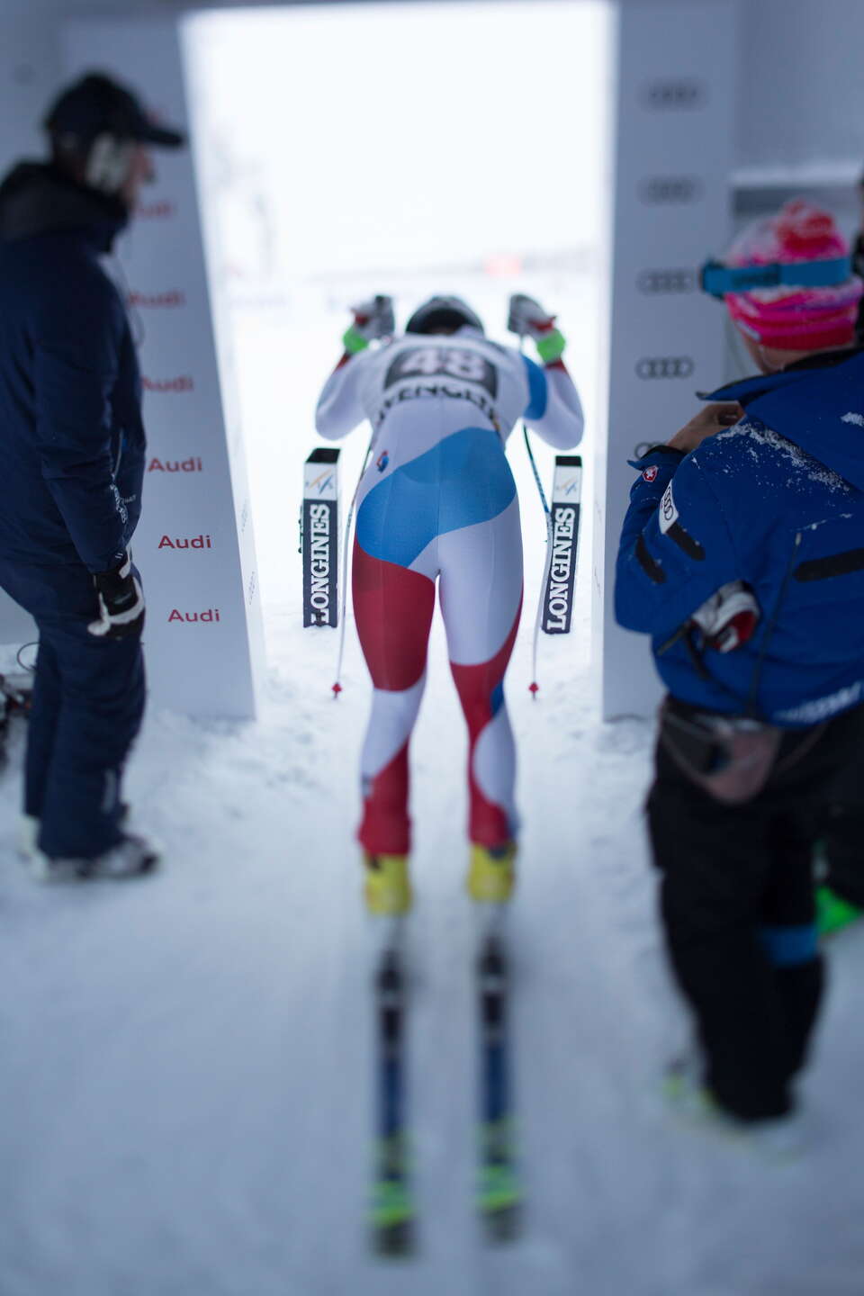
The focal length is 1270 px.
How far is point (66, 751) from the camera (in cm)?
289.7
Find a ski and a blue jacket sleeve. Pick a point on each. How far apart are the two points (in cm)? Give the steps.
Ski: pixel (392, 1110), depth ≈ 242.1 cm
Blue jacket sleeve: pixel (80, 411), depth ≈ 255.7 cm
Difference in the image plane ≈ 150.1 cm
Depth difference = 255.7 - 242.1 = 13.6 cm
Distance = √(difference in the image plane² + depth difference²) = √(150.1² + 13.6²) = 150.7 cm
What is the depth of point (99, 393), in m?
2.562
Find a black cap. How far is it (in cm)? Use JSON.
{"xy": [106, 114], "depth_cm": 241.2}
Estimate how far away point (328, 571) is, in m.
3.239
